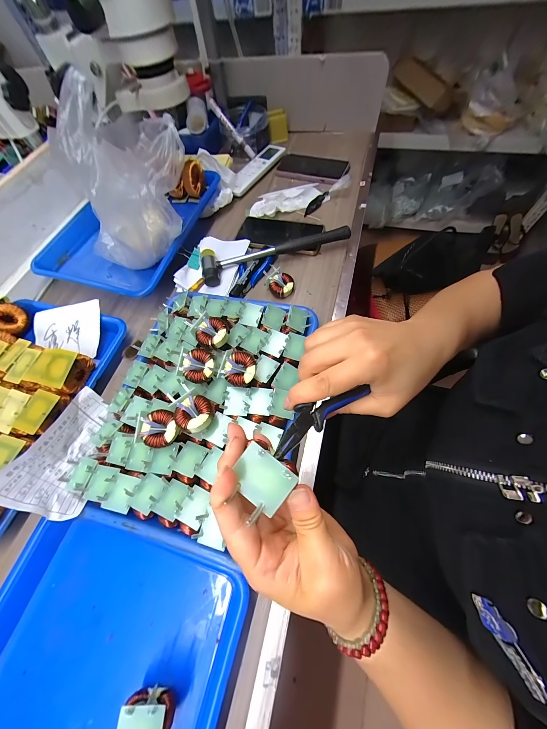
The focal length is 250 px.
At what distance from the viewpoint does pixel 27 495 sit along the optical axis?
0.832ft

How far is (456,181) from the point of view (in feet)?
3.778

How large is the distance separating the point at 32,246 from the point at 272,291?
474 millimetres

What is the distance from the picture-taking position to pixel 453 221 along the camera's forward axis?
1260 millimetres

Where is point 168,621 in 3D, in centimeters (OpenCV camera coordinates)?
(-10.8, 26.5, 25.4)

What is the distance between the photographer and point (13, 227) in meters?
0.443

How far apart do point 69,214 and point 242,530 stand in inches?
27.27

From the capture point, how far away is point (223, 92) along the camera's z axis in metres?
0.613

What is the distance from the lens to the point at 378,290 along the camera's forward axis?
2.137 feet

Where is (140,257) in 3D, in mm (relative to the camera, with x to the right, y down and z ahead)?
(-218, -175, 405)

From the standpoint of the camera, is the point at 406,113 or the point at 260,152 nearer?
the point at 260,152

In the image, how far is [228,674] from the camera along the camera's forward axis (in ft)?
0.769

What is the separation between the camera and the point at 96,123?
0.462 metres

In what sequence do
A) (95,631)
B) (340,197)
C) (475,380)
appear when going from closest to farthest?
(475,380) → (95,631) → (340,197)

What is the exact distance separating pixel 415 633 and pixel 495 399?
188 mm

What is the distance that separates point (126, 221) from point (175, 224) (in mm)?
88

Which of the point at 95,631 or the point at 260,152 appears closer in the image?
the point at 95,631

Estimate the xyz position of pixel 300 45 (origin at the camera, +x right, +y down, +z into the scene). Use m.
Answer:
(0.098, -1.147, 0.889)

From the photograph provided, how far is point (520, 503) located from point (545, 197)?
1.577 meters

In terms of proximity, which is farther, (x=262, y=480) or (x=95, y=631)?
(x=95, y=631)

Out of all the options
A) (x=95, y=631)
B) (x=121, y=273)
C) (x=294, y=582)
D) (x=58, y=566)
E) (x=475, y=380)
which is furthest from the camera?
(x=121, y=273)

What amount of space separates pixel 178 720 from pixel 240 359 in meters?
0.336

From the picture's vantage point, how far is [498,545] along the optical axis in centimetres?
15.7
